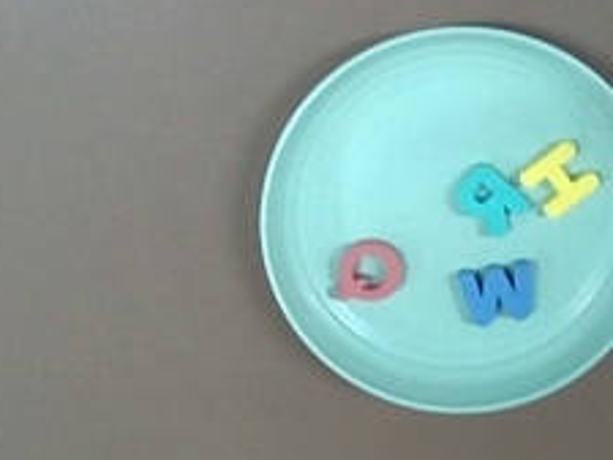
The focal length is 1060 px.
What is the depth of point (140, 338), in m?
0.565
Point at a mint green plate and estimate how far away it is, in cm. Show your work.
Position in the image: (371, 156)
Edge pixels: (461, 28), (461, 412)
Size in pixels = 412 - 28 = 384 px
Actual size ~ 19.8 cm
Depth = focal length * actual size / size in pixels = 1060 * 19.8 / 384 = 54.7 cm
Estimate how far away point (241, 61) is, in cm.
53.3
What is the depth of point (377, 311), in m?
0.553
